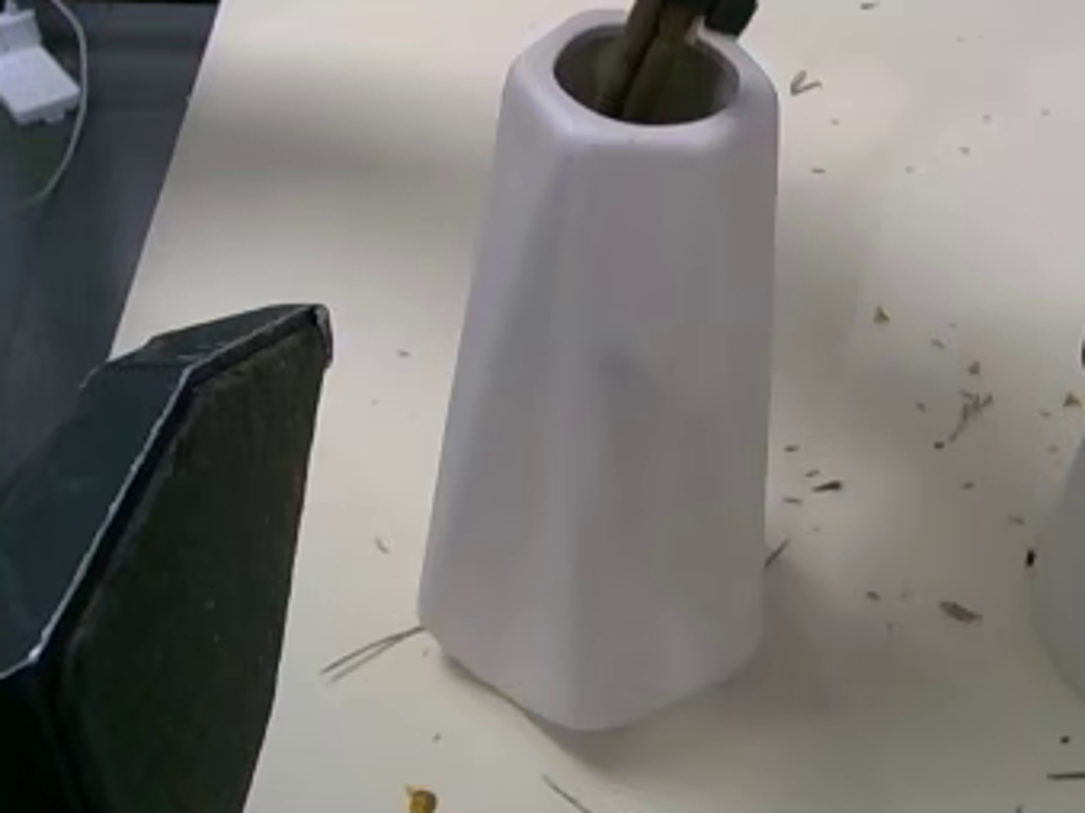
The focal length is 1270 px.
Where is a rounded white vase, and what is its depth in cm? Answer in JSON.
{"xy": [600, 507], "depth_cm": 22.2}
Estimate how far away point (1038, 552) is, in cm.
29.3
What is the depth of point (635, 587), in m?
0.231
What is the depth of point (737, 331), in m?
0.214
